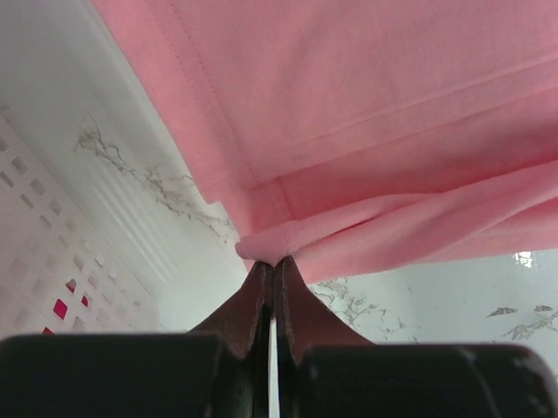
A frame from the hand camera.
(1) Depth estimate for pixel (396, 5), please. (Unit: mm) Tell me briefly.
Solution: It's 129 mm away.
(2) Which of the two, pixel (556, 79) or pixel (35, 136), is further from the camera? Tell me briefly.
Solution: pixel (35, 136)
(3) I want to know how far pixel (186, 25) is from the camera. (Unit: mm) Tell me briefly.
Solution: Somewhere near 136 mm.
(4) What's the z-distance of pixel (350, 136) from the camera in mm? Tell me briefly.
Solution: 154 mm.
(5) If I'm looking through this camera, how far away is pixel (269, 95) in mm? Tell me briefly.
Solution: It's 147 mm away.
